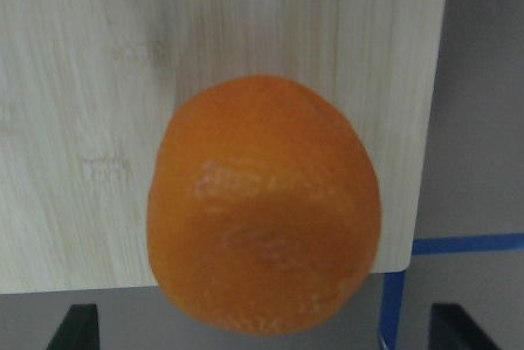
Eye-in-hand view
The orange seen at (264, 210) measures 6.3 cm across.
